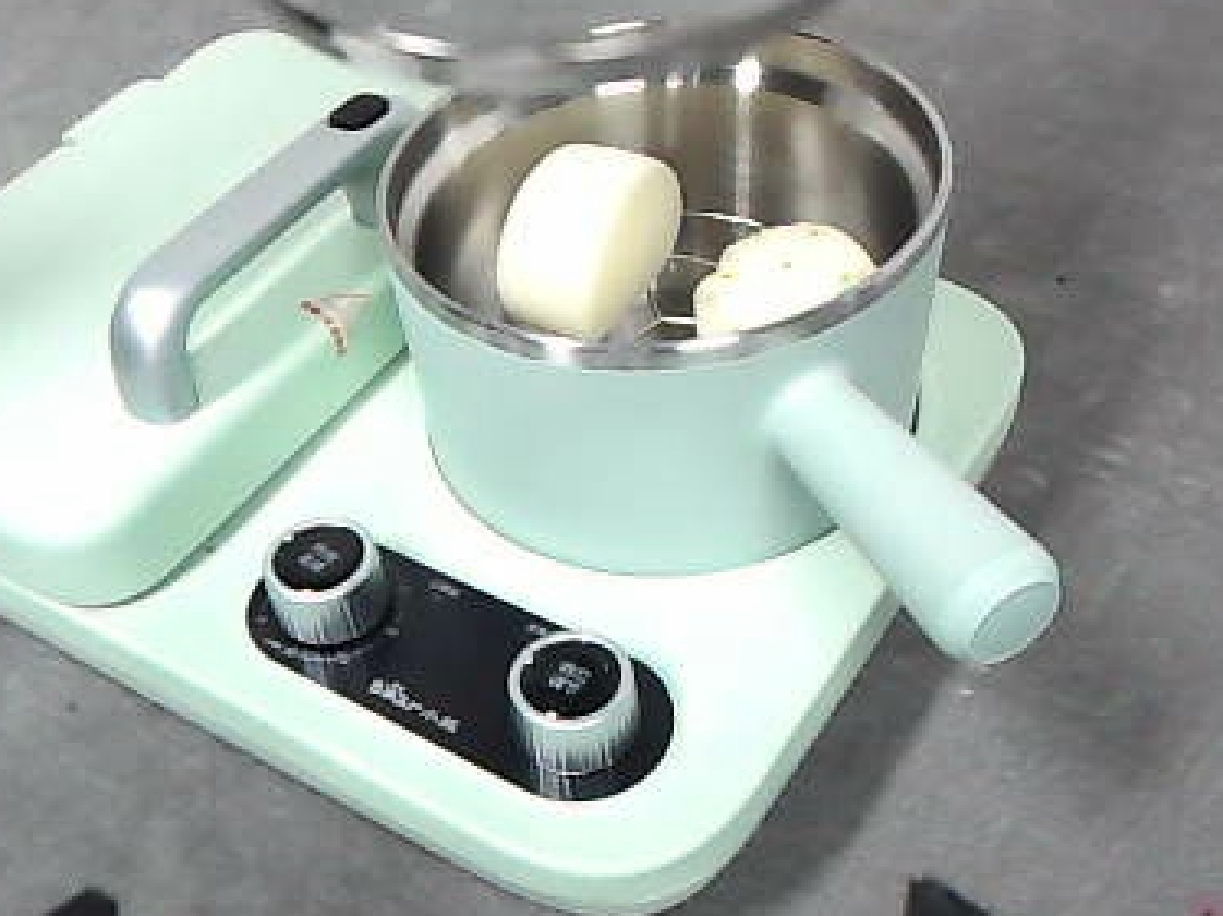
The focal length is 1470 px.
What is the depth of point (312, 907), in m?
0.426
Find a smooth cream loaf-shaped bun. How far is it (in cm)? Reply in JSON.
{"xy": [590, 227], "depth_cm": 42.5}
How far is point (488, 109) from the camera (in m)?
0.448
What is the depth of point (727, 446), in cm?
38.0
